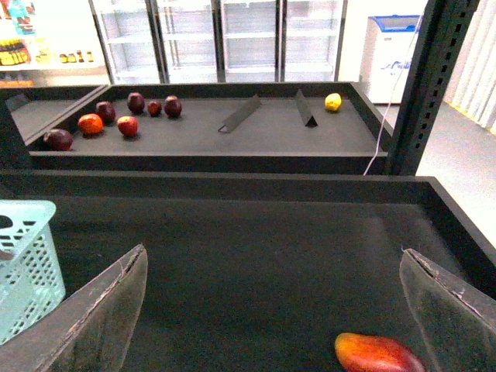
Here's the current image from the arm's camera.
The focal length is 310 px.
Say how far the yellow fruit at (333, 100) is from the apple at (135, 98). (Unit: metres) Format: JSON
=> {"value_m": 0.88}
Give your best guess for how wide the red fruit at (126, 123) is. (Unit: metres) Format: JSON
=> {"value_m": 0.07}
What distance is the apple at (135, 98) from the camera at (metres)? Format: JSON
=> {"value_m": 1.38}
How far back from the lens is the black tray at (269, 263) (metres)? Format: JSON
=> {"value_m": 0.63}
